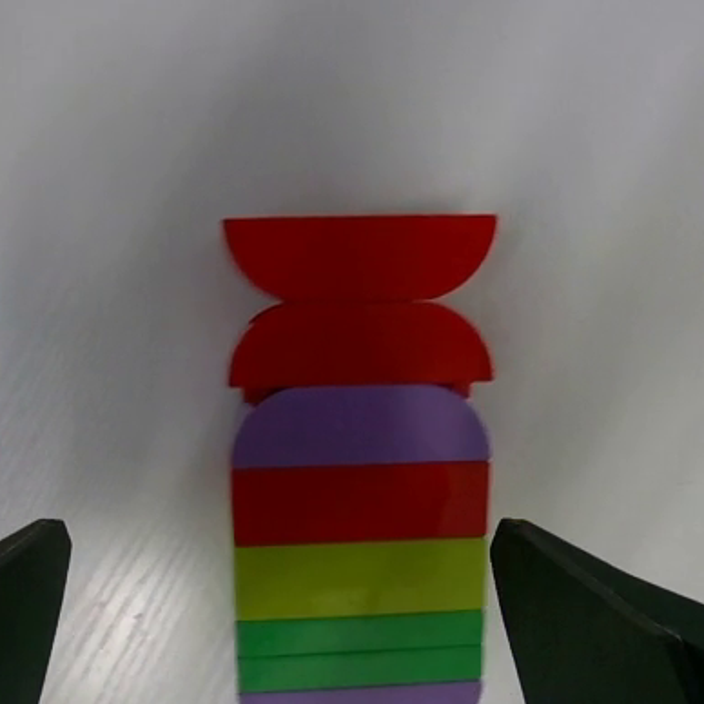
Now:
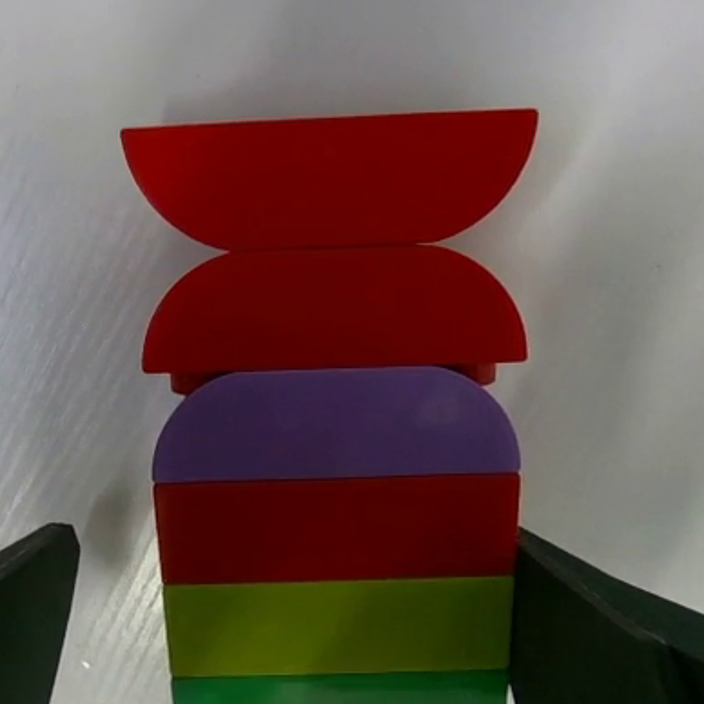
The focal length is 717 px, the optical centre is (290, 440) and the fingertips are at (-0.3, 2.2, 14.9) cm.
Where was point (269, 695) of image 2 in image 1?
[308, 634]
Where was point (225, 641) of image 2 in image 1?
[277, 591]
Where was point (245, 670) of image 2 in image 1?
[291, 614]
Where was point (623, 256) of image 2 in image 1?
[553, 314]
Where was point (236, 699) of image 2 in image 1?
[283, 637]
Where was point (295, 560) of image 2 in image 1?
[332, 527]
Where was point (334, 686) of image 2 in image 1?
[357, 625]
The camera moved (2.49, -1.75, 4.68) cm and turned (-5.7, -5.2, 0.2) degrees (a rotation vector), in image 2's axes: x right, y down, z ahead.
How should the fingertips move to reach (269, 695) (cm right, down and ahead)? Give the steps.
Match in image 1: (308, 634)
Lens distortion: small
Corrected for the turn = (308, 634) rotated by (5.7, 5.2, -0.2) degrees = (373, 560)
Disparity in y = 560 - 695 = -135 px
Pixels from centre = 560 - 440 = 120 px
Depth = (focal length * move down - pixels from centre * move ahead) / disparity = (717 * (-1.75) - 120 * 4.68) / (-135) = (-1254.75 - 561.6) / (-135) = -1816.35 / (-135) = 13.5 cm
Right of the camera = (x - centre x) * depth / focal length = (269 - 290) * 13.5 / 717 = -0.4 cm
Down from the camera = (y - centre y) * depth / focal length = (695 - 440) * 13.5 / 717 = 4.8 cm
Offset = (right, down, depth) - fingertips = (-0.4, 4.8, 13.5) - (-0.3, 2.2, 14.9) = (-0.1, 2.6, -1.4) cm
Between the fingers? maybe
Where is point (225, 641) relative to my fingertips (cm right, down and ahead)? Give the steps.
Match in image 1: (277, 591)
Lens distortion: small
Corrected for the turn = (277, 591) rotated by (5.7, 5.2, -0.2) degrees = (342, 518)
Disparity in y = 518 - 641 = -123 px
Pixels from centre = 518 - 440 = 78 px
Depth = (focal length * move down - pixels from centre * move ahead) / disparity = (717 * (-1.75) - 78 * 4.68) / (-123) = (-1254.75 - 365.04) / (-123) = -1619.79 / (-123) = 13.2 cm
Right of the camera = (x - centre x) * depth / focal length = (225 - 290) * 13.2 / 717 = -1.2 cm
Down from the camera = (y - centre y) * depth / focal length = (641 - 440) * 13.2 / 717 = 3.7 cm
Offset = (right, down, depth) - fingertips = (-1.2, 3.7, 13.2) - (-0.3, 2.2, 14.9) = (-0.9, 1.5, -1.7) cm
Between the fingers? yes
